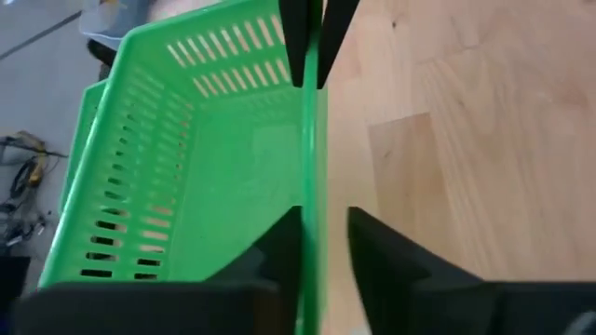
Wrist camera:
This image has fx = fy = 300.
Let me know the depth of the point at 262,16. (in m) Return JSON. Answer: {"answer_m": 0.15}
Using depth, how far is the point at 450,189 from the point at 33,180 in m? Return JSON. Answer: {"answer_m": 2.73}
What depth would a depth sensor at the camera report for the point at 450,189 in m? Return JSON. Answer: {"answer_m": 0.21}
What is the depth value of the point at 33,180 in m? Return JSON. Answer: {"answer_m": 2.09}
